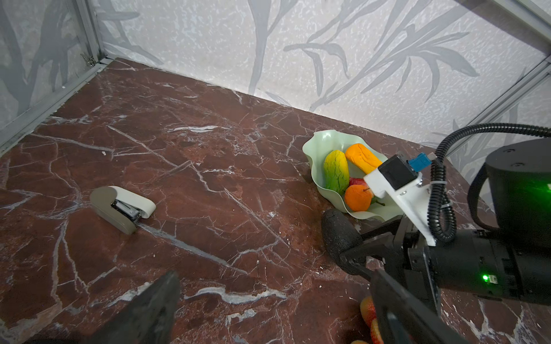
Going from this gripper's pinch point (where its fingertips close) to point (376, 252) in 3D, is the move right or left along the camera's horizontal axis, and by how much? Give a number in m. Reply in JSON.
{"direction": "right", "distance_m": 0.116}

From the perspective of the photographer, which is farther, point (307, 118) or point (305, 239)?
point (307, 118)

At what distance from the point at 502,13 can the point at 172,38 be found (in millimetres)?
843

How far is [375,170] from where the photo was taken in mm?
221

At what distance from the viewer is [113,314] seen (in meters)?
0.20

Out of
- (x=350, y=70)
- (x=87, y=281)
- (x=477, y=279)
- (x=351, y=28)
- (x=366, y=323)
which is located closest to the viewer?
(x=477, y=279)

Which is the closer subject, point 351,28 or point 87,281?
point 87,281

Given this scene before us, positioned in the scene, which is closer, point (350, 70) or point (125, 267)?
point (125, 267)

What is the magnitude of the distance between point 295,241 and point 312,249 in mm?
30

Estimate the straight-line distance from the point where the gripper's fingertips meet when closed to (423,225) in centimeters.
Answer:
18.3

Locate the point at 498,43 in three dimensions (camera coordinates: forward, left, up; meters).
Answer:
(0.543, -0.628, 0.335)

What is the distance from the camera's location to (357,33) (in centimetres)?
50.5

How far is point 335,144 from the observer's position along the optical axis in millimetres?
461

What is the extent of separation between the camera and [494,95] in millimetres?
654

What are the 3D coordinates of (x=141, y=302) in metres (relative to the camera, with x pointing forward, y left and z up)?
(0.072, 0.050, -0.046)

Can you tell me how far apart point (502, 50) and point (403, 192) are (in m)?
0.72

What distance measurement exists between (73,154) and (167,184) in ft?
0.45

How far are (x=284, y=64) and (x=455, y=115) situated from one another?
2.142ft

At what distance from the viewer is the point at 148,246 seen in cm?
24.5

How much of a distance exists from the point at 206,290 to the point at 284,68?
0.53 meters

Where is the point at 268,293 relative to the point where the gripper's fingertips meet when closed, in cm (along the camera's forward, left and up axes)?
(16.2, 0.7, -10.1)

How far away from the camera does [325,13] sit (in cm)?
47.3

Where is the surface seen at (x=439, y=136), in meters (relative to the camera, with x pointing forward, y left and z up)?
(0.763, -0.650, 0.129)

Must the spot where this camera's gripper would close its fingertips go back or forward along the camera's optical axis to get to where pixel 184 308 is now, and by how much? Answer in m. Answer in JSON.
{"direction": "forward", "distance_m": 0.125}

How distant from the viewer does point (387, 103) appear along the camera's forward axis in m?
0.65

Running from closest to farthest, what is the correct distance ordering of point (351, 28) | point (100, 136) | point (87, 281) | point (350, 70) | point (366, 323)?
1. point (87, 281)
2. point (366, 323)
3. point (100, 136)
4. point (351, 28)
5. point (350, 70)

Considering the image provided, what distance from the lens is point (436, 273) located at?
19.3 centimetres
